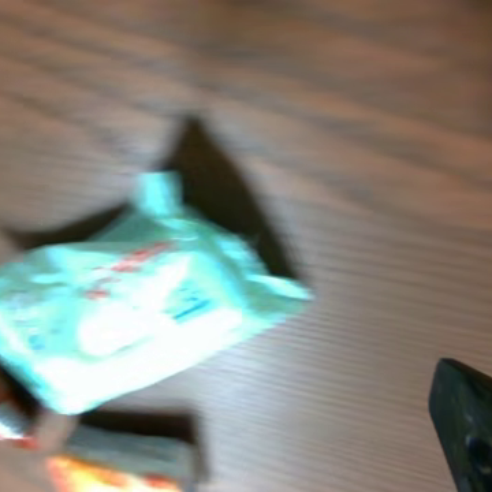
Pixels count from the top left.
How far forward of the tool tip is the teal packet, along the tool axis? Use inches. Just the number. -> 3
